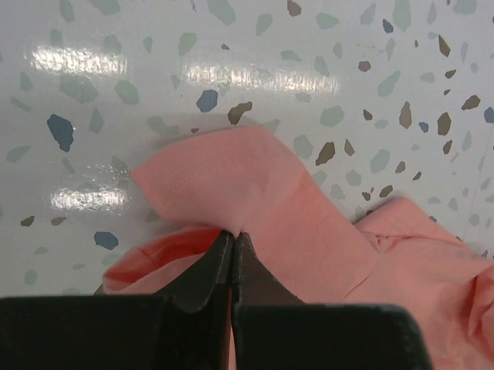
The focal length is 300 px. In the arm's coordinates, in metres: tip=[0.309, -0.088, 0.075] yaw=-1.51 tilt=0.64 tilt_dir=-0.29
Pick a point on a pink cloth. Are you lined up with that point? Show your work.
Pink cloth: at (263, 208)
Where the gripper would land if lowered vertically: (214, 198)
Error right in the picture ≈ 0.027 m
Error up in the picture ≈ 0.000 m
Picture right, in the arm's axes = (cos(yaw), sin(yaw)) = (cos(-1.51), sin(-1.51)) = (0.061, -0.998)
Picture up, in the arm's axes = (-sin(yaw), cos(yaw)) = (0.998, 0.061)
Move = error right × picture right + error up × picture up = 0.027 × (0.061, -0.998) + 0.000 × (0.998, 0.061) = (0.002, -0.027) m
New position = tip + move = (0.309, -0.088) + (0.002, -0.027) = (0.311, -0.115) m
Distance to move = √(0.002² + (-0.027)²) = 0.027 m
Lined up (within 0.02 m)? 0.027 ≥ 0.02, so no
